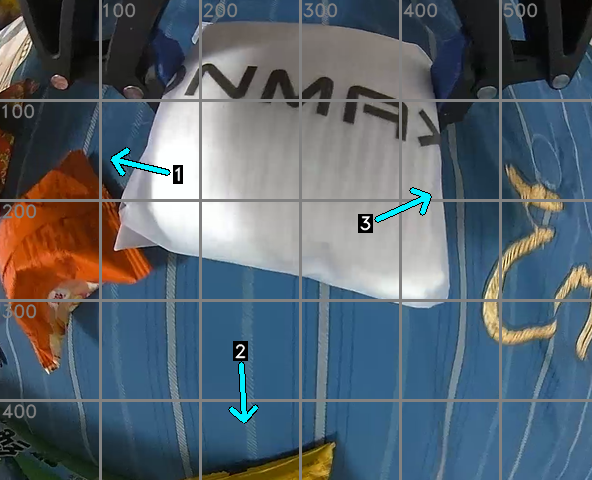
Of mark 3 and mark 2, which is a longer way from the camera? Mark 2, by depth.
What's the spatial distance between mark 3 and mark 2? I'd say 96 mm.
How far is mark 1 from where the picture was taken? About 96 mm from the camera.
